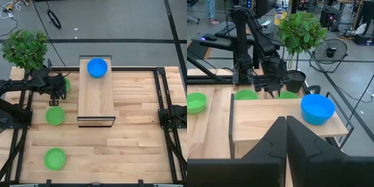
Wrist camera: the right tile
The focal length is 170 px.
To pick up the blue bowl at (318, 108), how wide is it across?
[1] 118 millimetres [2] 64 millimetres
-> 1
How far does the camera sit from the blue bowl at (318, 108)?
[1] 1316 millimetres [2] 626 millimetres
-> 2
